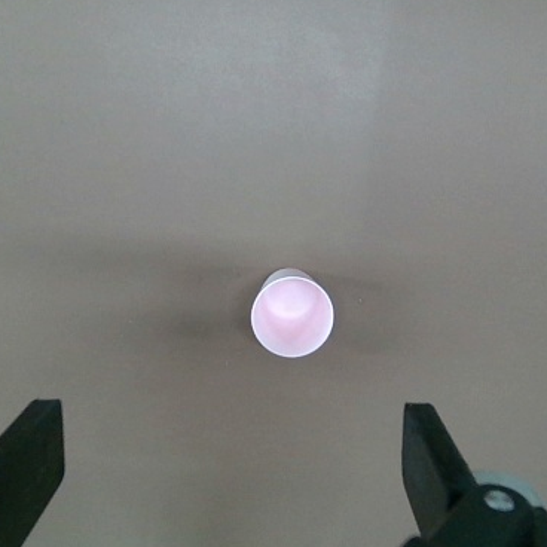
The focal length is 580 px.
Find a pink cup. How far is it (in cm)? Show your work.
Pixel: (292, 311)
Opposite edges: (274, 353), (311, 278)
Size in the image = √((311 − 274)² + (353 − 278)²) = 84 px
Real size ≈ 8.1 cm
Depth = focal length × real size ÷ size in the image = 580 × 8.1 ÷ 84 = 55.9 cm
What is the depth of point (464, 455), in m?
0.636
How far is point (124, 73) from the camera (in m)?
0.583
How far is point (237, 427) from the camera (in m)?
0.626
